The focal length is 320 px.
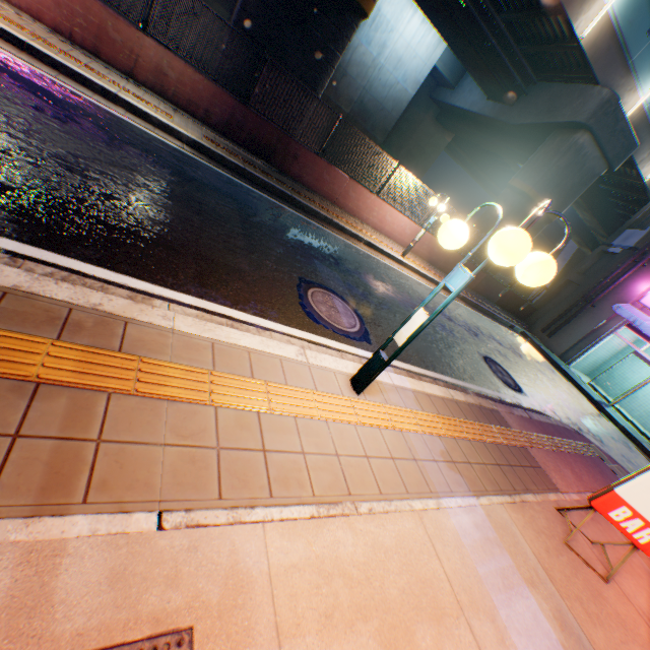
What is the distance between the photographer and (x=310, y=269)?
6133mm

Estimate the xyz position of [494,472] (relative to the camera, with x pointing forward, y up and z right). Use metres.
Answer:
(4.05, -1.84, 2.11)

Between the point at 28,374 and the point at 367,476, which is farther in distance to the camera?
the point at 367,476

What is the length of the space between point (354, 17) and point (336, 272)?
326 inches

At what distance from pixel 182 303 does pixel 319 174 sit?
8.64 m

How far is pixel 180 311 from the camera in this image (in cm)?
321

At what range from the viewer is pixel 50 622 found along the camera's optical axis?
123 centimetres

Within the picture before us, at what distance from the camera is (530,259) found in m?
2.57

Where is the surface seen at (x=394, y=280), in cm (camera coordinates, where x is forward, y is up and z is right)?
(937, 127, 201)

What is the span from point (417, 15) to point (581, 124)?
10650 mm

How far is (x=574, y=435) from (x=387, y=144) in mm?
22543

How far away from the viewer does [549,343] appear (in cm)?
1697

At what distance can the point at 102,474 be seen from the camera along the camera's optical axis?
5.48 ft

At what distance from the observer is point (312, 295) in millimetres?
5340

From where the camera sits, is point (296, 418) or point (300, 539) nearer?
point (300, 539)

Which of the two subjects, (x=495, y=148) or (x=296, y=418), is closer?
(x=296, y=418)

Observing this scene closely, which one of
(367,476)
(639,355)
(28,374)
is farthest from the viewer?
(639,355)

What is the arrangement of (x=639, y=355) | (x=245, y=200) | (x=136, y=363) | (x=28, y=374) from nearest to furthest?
(x=28, y=374) → (x=136, y=363) → (x=245, y=200) → (x=639, y=355)

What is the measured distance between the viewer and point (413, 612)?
82.7 inches

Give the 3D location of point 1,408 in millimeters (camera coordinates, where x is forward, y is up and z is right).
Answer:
(1630, -420, -1622)

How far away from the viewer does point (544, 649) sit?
249 centimetres

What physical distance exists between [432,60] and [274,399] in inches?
939

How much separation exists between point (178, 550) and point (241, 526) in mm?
358
